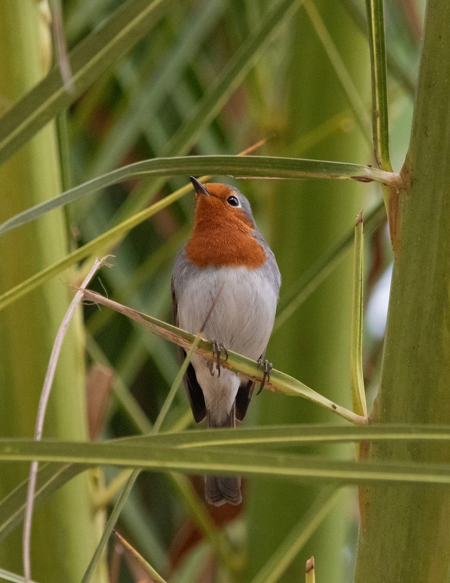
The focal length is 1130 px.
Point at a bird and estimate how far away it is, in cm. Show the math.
Position in the image: (232, 306)
Endpoints: (220, 505), (225, 185)
Apparent size = sqrt((225 - 220)^2 + (505 - 185)^2) = 320 px
Physical size: about 13.3 cm
Depth = focal length * physical size / apparent size = 1130 * 13.3 / 320 = 47.0 cm
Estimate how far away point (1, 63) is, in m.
0.354
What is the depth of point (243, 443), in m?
0.261
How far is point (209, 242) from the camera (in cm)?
46.5
